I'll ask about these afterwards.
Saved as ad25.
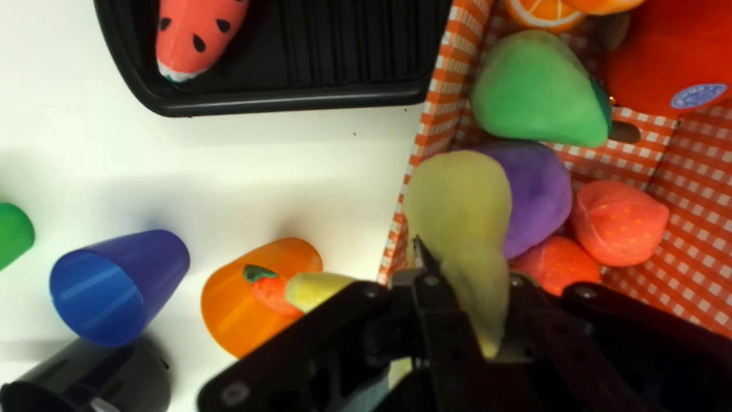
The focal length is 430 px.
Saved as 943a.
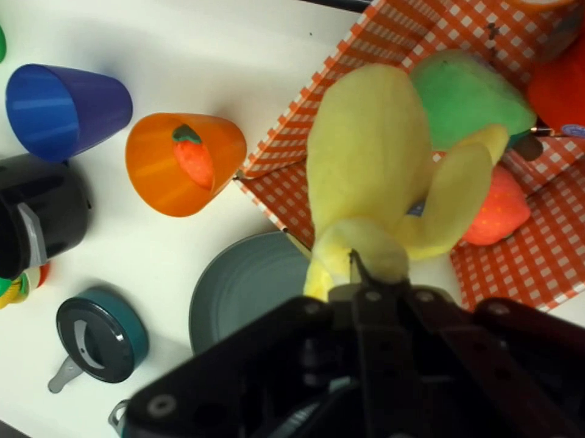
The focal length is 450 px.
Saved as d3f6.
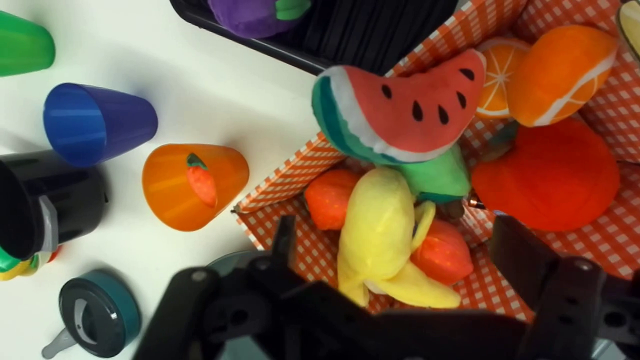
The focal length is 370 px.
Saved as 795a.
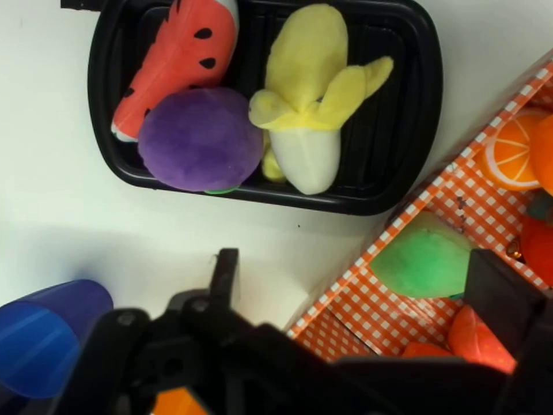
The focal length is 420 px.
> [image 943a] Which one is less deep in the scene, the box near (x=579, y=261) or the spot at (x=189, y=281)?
the box near (x=579, y=261)
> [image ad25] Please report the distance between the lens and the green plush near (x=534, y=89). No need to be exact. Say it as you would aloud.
twenty-two centimetres
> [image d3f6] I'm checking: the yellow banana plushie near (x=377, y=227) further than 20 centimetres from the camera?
yes
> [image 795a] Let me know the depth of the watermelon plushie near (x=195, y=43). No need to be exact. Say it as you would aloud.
twenty-eight centimetres
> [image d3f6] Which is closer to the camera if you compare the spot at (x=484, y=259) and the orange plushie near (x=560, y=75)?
the orange plushie near (x=560, y=75)
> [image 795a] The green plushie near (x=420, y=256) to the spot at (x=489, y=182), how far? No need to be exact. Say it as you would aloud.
nine centimetres
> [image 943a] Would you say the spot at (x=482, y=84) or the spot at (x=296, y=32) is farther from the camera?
the spot at (x=296, y=32)
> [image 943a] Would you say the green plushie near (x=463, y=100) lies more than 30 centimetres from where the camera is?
no
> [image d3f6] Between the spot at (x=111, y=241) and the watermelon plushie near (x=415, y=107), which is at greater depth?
the spot at (x=111, y=241)
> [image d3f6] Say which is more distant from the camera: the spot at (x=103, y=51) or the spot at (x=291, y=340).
the spot at (x=103, y=51)
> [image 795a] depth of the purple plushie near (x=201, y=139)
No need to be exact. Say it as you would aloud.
twenty-seven centimetres
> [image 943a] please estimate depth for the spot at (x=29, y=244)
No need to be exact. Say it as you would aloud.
forty-one centimetres
